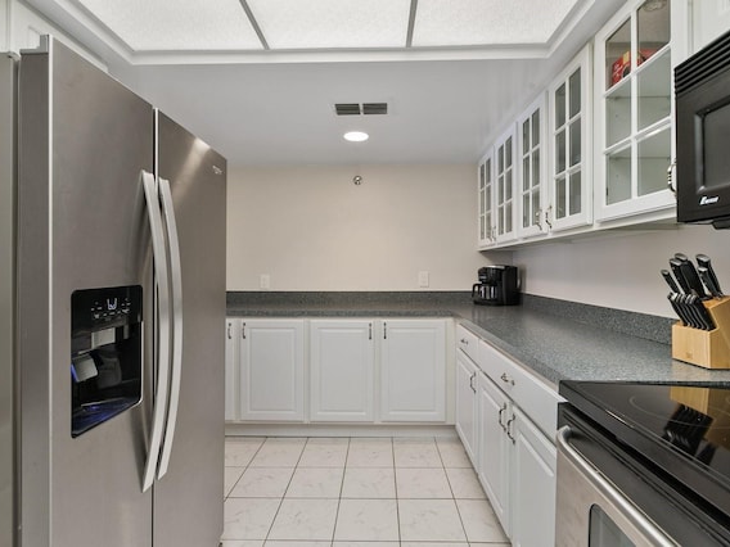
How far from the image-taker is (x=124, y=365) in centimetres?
100

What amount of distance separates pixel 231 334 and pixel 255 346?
0.18m

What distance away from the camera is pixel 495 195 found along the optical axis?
2.82 metres

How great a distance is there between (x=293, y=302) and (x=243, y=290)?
1.43ft

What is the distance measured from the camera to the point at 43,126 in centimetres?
75

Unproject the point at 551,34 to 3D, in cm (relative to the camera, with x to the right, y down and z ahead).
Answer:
(73, -94, 159)

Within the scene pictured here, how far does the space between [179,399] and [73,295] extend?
0.53m

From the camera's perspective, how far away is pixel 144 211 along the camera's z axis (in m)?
1.02

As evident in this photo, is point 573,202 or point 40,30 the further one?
point 573,202

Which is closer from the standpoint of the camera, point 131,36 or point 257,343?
point 131,36

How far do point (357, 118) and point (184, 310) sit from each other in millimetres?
1556

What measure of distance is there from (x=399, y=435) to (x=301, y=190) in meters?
2.08

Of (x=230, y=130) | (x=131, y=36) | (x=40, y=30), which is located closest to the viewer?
(x=40, y=30)

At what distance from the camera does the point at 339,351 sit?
9.45ft

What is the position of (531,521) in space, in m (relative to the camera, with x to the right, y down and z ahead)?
(0.57, 0.85, 1.40)

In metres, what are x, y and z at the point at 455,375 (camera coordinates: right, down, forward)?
(0.63, 0.70, 2.81)

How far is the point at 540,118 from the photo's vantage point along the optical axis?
2001 mm

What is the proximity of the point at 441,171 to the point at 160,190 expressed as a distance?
269cm

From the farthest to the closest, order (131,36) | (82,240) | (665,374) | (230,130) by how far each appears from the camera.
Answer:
(230,130), (131,36), (665,374), (82,240)

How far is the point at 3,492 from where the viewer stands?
75 cm

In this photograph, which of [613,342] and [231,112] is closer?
[613,342]

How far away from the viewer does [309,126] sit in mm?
2476

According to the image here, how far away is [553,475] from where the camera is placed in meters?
1.21
